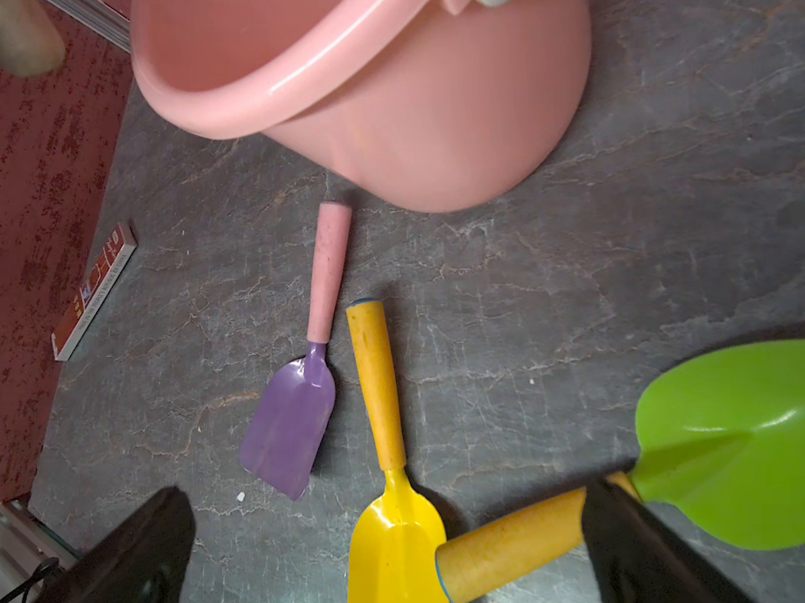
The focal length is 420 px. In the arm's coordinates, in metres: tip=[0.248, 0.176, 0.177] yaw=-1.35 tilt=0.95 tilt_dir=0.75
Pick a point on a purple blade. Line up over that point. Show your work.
Purple blade: pixel (279, 447)
Going straight down, the gripper lands at: (563, 460)
Offset right in the picture ≈ -0.200 m
Offset up in the picture ≈ -0.001 m
Picture right, in the arm's axes = (cos(yaw), sin(yaw)) = (cos(-1.35), sin(-1.35)) = (0.219, -0.976)
Picture up, in the arm's axes = (-sin(yaw), cos(yaw)) = (0.976, 0.219)
Move = offset right × picture right + offset up × picture up = -0.200 × (0.219, -0.976) + (-0.001) × (0.976, 0.219) = (-0.045, 0.195) m
Target = tip + move = (0.248, 0.176) + (-0.045, 0.195) = (0.203, 0.371) m
Length of the move = √((-0.045)² + 0.195²) = 0.200 m
Lined up already (within 0.02 m)? 0.200 ≥ 0.02, so no
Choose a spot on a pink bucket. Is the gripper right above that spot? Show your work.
Pink bucket: pixel (417, 87)
Going straight down, the gripper lands at: (563, 460)
Offset right in the picture ≈ -0.007 m
Offset up in the picture ≈ 0.133 m
Picture right, in the arm's axes = (cos(yaw), sin(yaw)) = (cos(-1.35), sin(-1.35)) = (0.219, -0.976)
Picture up, in the arm's axes = (-sin(yaw), cos(yaw)) = (0.976, 0.219)
Move = offset right × picture right + offset up × picture up = -0.007 × (0.219, -0.976) + 0.133 × (0.976, 0.219) = (0.128, 0.036) m
Target = tip + move = (0.248, 0.176) + (0.128, 0.036) = (0.376, 0.212) m
Length of the move = √(0.128² + 0.036²) = 0.133 m
Lined up (within 0.02 m)? 0.133 ≥ 0.02, so no
